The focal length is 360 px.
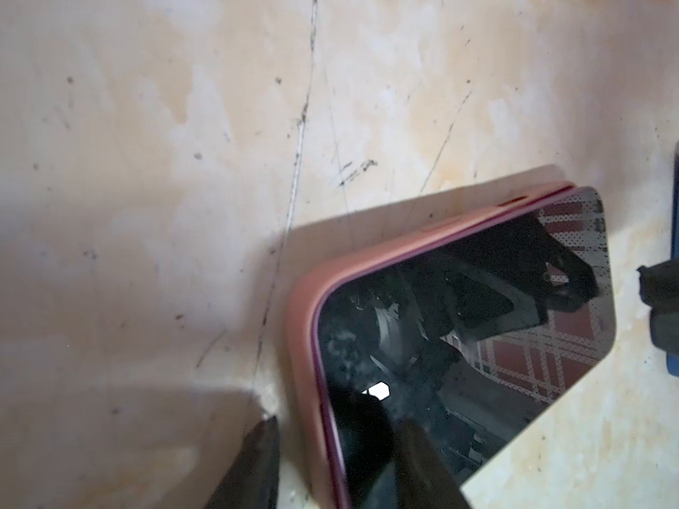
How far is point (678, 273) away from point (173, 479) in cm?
19.0

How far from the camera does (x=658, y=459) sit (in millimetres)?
247

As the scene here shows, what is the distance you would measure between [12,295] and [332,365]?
2.70 inches

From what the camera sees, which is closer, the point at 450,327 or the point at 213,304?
the point at 213,304

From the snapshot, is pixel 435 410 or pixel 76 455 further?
pixel 435 410

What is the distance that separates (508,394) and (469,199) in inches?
2.60

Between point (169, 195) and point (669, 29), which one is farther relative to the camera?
point (669, 29)

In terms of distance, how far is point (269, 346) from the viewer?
0.329ft

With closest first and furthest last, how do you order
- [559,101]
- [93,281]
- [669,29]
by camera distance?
[93,281] < [559,101] < [669,29]

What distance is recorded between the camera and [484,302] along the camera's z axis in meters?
0.122

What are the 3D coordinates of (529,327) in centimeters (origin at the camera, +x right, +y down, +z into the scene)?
(6.8, 2.4, 13.4)

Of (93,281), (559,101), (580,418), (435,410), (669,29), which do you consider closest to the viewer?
(93,281)

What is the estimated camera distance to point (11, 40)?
0.223ft

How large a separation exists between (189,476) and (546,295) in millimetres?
129

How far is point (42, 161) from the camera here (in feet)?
0.236

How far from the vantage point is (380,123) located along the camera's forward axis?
0.115 metres

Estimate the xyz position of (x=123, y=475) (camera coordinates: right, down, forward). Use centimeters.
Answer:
(-4.8, 4.6, 8.4)

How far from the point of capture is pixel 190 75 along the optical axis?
8.5 centimetres

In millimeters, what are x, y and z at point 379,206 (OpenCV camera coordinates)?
(13, -14, 117)

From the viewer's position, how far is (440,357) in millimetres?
112

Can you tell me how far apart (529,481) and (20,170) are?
0.681ft

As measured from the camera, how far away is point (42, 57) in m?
0.071

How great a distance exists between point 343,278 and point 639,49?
247 millimetres
